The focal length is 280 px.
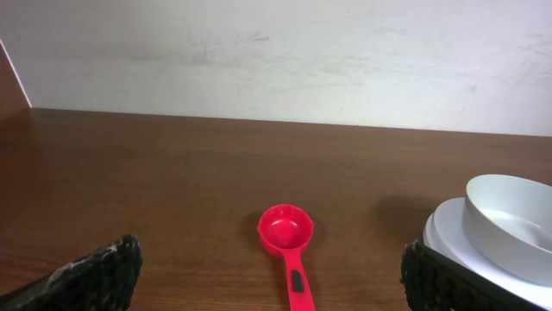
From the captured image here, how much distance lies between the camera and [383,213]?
0.374 meters

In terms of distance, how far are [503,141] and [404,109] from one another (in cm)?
21.5

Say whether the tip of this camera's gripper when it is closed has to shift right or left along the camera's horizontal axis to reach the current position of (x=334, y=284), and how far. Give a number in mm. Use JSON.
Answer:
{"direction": "right", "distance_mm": 59}

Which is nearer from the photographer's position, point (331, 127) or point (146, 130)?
point (146, 130)

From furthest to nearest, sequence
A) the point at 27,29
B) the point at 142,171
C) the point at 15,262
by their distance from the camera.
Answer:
the point at 27,29, the point at 142,171, the point at 15,262

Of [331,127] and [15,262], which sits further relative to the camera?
[331,127]

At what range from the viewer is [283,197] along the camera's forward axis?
394mm

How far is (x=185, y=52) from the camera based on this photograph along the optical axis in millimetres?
570

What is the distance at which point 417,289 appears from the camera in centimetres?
8.9

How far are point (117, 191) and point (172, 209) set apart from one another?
92mm

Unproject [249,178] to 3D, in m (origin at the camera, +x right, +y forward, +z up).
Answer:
(-0.041, 0.431, -0.034)

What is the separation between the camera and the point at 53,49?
1.886 ft

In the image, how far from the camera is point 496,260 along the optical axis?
9.87 inches

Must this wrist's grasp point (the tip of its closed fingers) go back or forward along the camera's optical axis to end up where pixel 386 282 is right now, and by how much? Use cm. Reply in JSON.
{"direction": "forward", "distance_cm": 18.7}

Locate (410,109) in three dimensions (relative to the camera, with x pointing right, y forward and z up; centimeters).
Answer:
(29.4, 61.3, 10.3)

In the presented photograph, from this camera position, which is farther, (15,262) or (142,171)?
(142,171)

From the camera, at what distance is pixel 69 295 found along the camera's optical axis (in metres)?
0.063

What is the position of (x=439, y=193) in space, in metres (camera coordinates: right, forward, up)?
(0.244, 0.416, -0.057)

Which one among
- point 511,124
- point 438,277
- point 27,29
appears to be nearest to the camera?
point 438,277

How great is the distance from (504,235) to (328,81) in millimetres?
428

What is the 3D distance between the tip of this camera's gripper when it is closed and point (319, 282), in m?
0.211

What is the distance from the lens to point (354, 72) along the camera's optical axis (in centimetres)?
57.9

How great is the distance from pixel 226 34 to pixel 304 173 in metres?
0.319

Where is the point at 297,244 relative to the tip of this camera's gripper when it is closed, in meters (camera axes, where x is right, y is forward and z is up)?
(0.025, 0.210, -0.062)

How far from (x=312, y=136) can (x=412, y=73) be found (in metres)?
0.246

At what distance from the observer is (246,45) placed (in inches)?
22.05

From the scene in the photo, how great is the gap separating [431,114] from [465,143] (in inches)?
3.62
